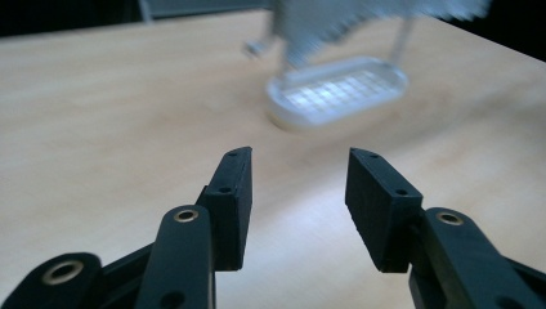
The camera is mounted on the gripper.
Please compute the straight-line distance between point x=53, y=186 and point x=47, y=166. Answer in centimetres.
2.3 cm
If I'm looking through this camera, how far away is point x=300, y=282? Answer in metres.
0.170 m
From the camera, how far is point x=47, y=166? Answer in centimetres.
21.7 cm
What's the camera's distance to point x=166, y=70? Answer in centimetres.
33.2 cm
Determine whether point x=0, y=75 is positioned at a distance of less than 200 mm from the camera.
No
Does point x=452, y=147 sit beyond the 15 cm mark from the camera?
Yes
